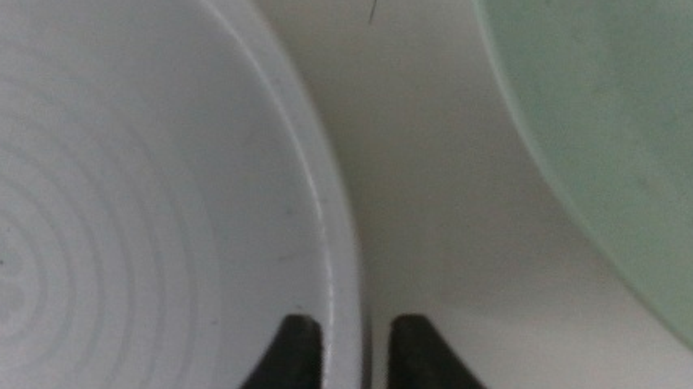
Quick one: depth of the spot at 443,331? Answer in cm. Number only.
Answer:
13.4
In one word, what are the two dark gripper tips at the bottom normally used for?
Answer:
Gripping
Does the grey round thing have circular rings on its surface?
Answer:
Yes, it has several faint circular rings on its surface.
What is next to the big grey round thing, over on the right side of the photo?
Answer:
A pale green object with a curved edge is to the right of the grey round thing.
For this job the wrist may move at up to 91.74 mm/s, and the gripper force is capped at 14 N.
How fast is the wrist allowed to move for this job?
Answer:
Up to 91.74 mm/s
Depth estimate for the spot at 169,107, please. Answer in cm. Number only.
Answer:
13.2
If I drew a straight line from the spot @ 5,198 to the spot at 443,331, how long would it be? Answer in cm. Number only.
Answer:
9.0
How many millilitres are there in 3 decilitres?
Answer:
300 millilitres
